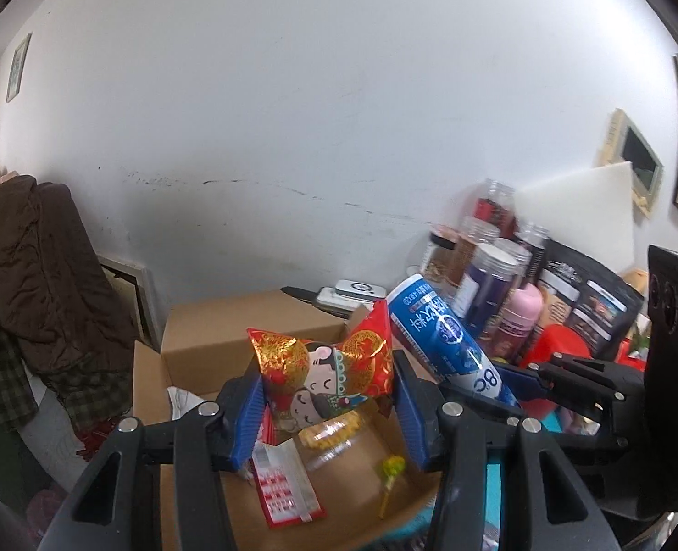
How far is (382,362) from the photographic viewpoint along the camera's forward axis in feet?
0.320

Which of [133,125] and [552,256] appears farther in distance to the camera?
[133,125]

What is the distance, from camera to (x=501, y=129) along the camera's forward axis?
38.9cm

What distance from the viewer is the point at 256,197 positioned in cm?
53.0

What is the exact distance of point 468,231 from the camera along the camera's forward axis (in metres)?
0.382

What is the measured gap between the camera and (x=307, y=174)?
494 millimetres

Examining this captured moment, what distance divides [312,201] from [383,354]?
17.86 inches

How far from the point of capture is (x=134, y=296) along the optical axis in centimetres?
68.9

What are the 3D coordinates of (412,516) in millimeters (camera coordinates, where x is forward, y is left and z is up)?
(157, -62, -191)

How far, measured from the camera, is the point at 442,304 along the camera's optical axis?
0.456ft

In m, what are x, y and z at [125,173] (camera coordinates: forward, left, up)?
(0.548, 0.557, 0.273)

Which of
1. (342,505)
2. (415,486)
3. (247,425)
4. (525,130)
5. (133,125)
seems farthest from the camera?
(133,125)

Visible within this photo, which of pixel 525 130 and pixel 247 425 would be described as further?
pixel 525 130

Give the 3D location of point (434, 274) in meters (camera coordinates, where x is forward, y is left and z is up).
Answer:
(0.483, -0.170, 0.002)

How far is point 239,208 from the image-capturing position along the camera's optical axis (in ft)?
1.793

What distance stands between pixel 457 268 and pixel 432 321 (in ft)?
0.977

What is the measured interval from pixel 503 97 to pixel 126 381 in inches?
40.51

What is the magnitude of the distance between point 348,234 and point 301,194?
118 millimetres

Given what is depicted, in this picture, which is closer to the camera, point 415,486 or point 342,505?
point 342,505

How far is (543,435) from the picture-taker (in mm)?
56

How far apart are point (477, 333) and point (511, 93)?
41.8cm

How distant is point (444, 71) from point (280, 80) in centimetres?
29.3

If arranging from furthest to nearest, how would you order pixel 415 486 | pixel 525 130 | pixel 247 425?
1. pixel 525 130
2. pixel 415 486
3. pixel 247 425
